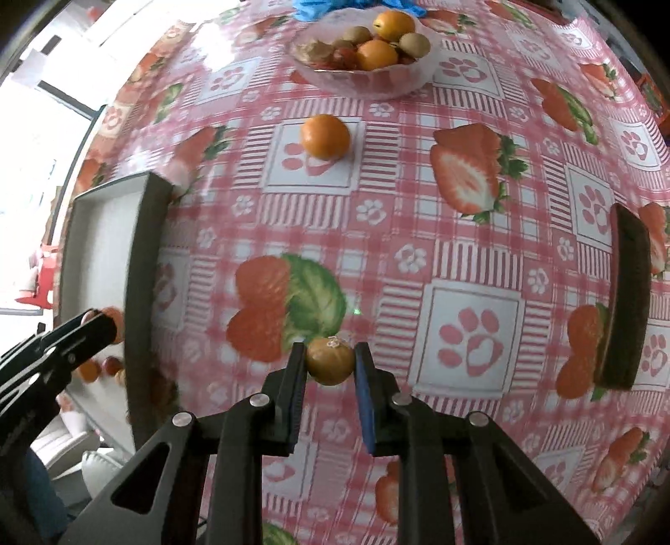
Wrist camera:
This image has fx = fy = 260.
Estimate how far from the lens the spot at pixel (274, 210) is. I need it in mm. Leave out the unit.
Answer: 189
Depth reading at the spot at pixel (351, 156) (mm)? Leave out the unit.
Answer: 179
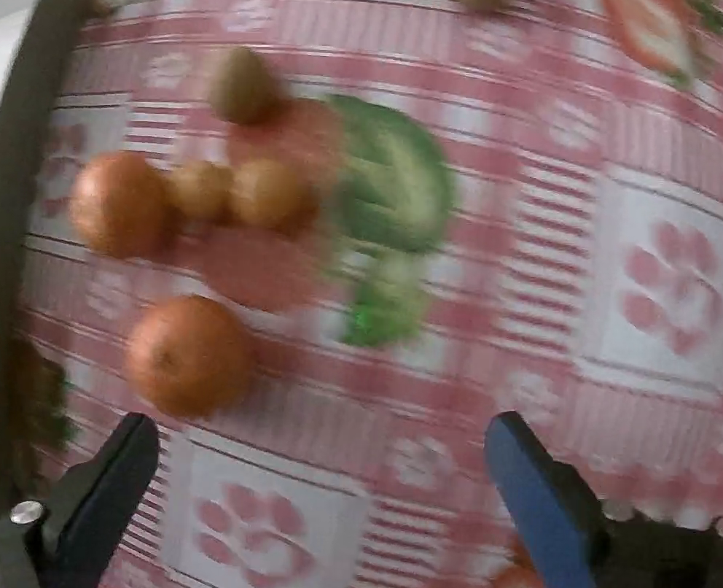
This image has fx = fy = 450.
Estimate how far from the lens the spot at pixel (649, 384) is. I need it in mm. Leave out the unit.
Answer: 125
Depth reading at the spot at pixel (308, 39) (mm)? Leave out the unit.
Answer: 152
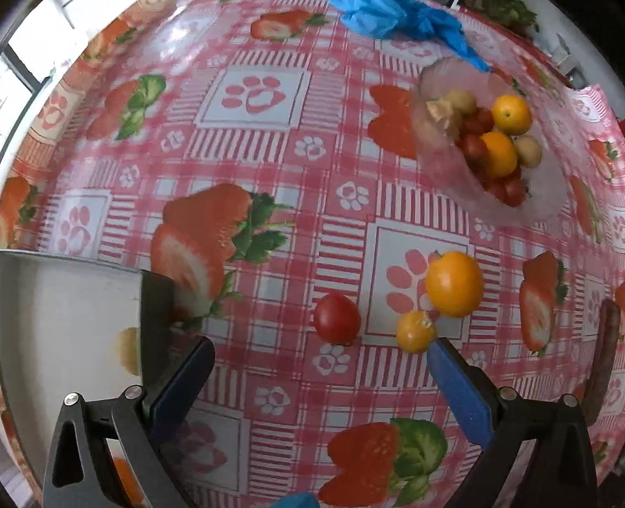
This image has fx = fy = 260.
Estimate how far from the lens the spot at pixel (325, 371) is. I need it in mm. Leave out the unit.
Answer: 135
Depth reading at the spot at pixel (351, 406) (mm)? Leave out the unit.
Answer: 131
